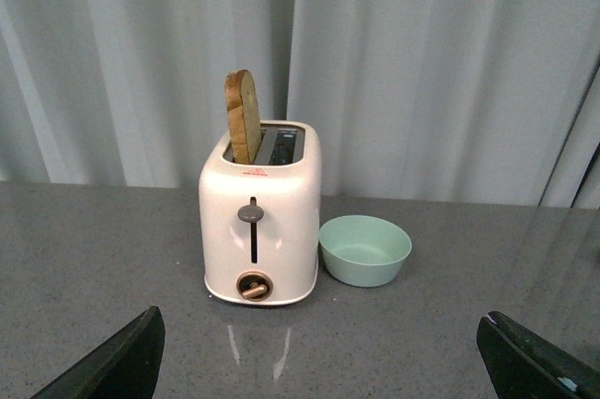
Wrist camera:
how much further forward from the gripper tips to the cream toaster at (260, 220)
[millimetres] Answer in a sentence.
The gripper's remaining advance to be level with the cream toaster at (260, 220) is 267 millimetres.
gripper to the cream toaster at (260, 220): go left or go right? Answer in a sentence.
With the gripper as reference, the cream toaster at (260, 220) sits to the left.
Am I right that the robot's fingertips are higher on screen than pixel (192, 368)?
Yes.
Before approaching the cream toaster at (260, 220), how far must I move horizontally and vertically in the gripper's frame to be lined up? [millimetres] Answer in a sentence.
In the tool frame, pointing the fingers straight at the cream toaster at (260, 220) calls for a shift of 30 millimetres to the left and 107 millimetres down.
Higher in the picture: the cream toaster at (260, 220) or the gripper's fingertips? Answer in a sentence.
The cream toaster at (260, 220) is higher in the picture.
